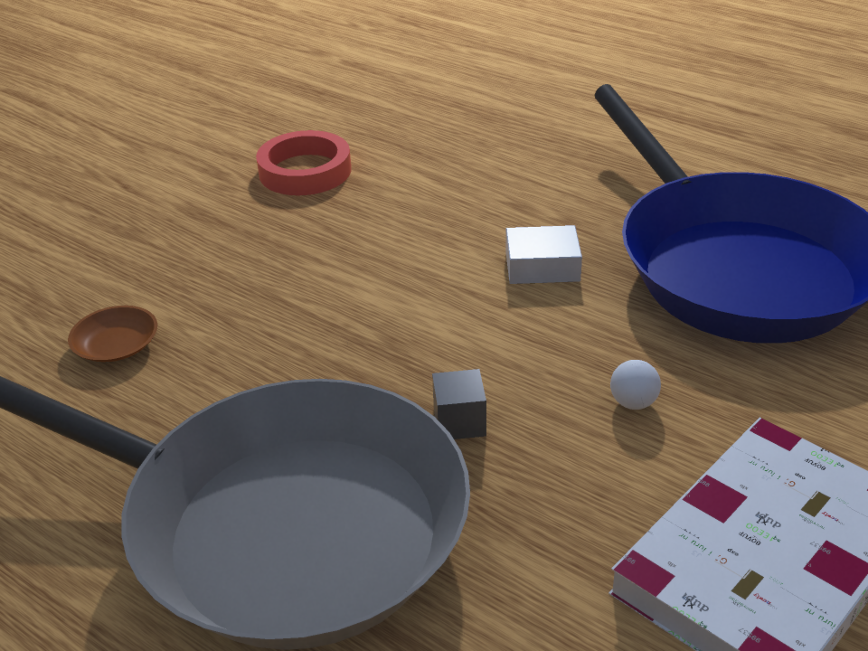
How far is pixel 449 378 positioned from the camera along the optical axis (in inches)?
32.84

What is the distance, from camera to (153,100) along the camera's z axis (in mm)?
1329

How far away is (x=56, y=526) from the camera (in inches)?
30.57

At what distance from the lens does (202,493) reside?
0.79 meters

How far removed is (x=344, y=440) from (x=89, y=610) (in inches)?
8.78

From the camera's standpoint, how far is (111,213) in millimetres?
1119

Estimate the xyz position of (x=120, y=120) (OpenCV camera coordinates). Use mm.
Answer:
(-381, -249, 1288)

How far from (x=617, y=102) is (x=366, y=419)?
50.4 cm

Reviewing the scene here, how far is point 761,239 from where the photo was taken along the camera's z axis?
3.388ft

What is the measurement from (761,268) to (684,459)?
0.886ft

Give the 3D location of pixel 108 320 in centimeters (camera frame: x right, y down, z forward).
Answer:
(-29.5, -0.5, 95.9)

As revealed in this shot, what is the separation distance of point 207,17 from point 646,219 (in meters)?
0.82

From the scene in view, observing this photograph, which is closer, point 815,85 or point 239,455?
point 239,455

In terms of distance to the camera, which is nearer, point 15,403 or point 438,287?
point 15,403

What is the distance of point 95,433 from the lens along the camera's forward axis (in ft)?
2.55

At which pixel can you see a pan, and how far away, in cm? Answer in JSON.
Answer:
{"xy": [282, 506], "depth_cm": 77.9}

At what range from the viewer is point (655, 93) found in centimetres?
129.7

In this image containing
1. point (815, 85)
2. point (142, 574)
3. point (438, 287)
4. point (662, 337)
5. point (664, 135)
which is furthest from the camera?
point (815, 85)
